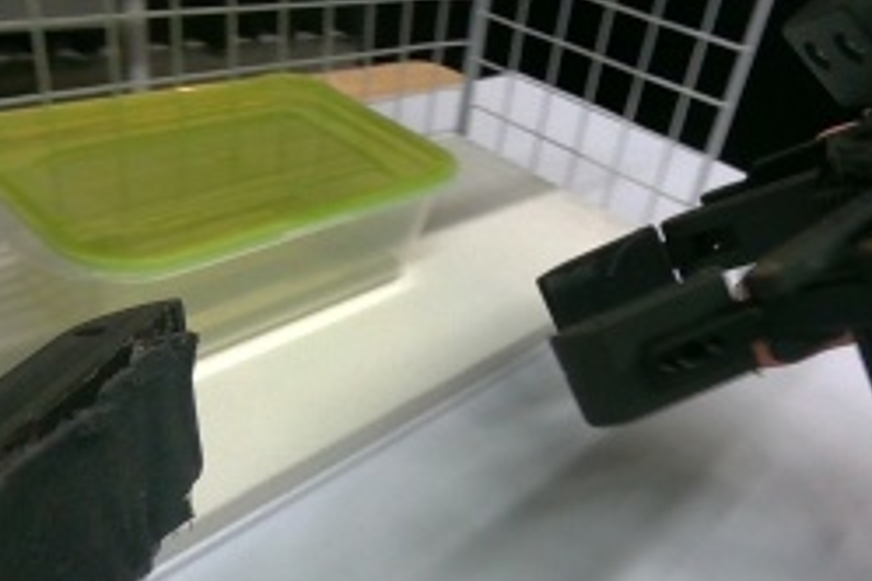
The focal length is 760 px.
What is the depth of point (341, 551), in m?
0.218
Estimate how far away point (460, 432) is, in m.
0.267
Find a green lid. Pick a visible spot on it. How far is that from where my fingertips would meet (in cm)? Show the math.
Where the fingertips would meet: pixel (555, 359), depth ~ 11.4 cm
Green lid: pixel (159, 180), depth ~ 27.5 cm
Forward = object depth - fingertip depth = 27.5 - 11.4 = 16.1 cm
Right of the fingertips ~ -13.0 cm
Down from the fingertips ~ -5.4 cm
Total distance = sqrt(forward**2 + right**2 + down**2) = sqrt(16.1**2 + (-13.0)**2 + (-5.4)**2) = 21.4 cm
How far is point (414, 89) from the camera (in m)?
0.561
